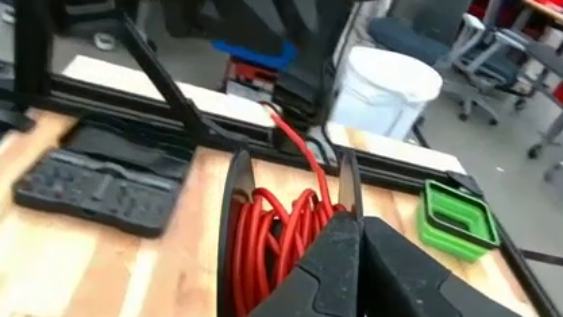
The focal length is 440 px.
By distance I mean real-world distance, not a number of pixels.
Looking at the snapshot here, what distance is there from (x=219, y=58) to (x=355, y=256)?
9.014 feet

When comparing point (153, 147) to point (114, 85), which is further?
point (114, 85)

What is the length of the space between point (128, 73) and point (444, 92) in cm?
338.6

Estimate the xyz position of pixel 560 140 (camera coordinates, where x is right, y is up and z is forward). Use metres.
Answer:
(2.228, 0.140, 3.298)

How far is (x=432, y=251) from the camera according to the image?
0.63 meters

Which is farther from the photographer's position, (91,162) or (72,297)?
(91,162)

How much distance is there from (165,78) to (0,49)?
189.5 cm

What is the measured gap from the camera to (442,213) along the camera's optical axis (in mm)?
682

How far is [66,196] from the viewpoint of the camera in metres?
0.48

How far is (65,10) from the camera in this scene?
20.2 centimetres

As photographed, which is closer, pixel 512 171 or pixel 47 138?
pixel 47 138

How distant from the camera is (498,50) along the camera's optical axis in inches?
134.53

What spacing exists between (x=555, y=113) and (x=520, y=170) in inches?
49.07

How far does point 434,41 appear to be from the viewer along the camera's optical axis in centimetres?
284.9

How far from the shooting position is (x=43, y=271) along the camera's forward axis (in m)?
0.42

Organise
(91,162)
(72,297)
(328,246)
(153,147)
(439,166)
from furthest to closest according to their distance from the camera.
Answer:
(439,166) > (153,147) > (91,162) > (72,297) > (328,246)

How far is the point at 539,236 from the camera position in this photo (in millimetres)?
2321

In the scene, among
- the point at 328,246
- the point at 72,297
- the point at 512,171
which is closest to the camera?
the point at 328,246

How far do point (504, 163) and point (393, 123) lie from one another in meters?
1.55

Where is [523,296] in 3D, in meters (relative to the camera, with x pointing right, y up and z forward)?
(0.352, -0.201, 0.607)

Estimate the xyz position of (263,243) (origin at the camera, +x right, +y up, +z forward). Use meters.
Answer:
(-0.004, -0.022, 0.116)

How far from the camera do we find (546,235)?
2346 millimetres

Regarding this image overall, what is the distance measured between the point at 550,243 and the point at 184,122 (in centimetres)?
236.7
